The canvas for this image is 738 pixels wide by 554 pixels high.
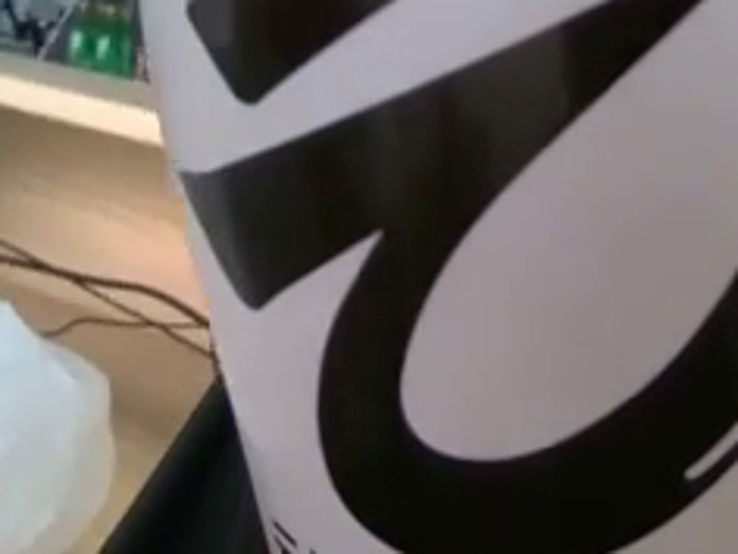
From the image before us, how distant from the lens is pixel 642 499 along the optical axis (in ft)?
0.213

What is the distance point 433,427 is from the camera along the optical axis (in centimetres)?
6.8

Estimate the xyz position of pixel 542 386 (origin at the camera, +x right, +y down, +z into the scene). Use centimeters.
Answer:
(1.1, 0.7, 6.4)

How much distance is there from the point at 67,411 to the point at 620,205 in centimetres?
41.1

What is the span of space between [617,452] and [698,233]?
0.016m

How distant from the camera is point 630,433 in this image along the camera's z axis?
0.064 m

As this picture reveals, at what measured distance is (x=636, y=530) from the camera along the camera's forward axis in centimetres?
6.6

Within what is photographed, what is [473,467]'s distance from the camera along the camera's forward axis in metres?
0.068

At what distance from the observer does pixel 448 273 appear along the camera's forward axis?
6.3cm

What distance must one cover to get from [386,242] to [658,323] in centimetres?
1.8

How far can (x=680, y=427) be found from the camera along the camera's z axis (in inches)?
2.47

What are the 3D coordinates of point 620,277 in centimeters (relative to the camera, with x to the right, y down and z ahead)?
(1.5, 0.0, 6.0)

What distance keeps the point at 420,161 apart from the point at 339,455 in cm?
2.3

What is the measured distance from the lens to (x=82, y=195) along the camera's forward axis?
0.669m

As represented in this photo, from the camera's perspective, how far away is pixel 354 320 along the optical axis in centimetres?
6.7

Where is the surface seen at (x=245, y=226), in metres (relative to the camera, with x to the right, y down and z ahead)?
(-0.008, -0.003, 0.070)
